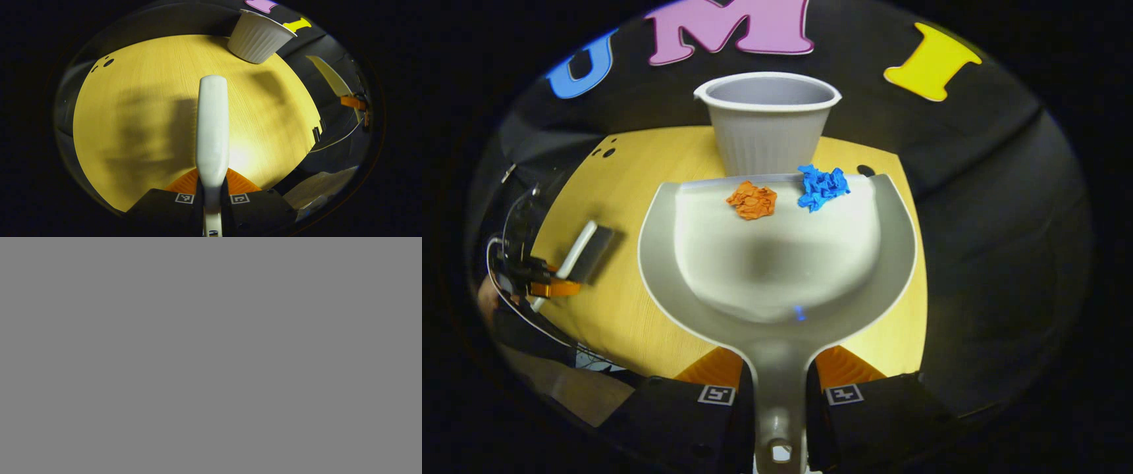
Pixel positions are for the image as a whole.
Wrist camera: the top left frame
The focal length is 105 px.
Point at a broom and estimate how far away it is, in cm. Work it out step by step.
Position in the image: (212, 131)
Endpoints: (195, 156), (229, 156)
Apparent span = 229 - 195 = 34 px
Actual span: about 3.3 cm
Depth = focal length * actual span / apparent span = 105 * 3.3 / 34 = 10.2 cm
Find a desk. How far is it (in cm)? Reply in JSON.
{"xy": [131, 115], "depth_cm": 17.8}
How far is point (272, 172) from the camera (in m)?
0.213
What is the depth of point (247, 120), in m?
0.239
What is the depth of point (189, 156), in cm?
18.9
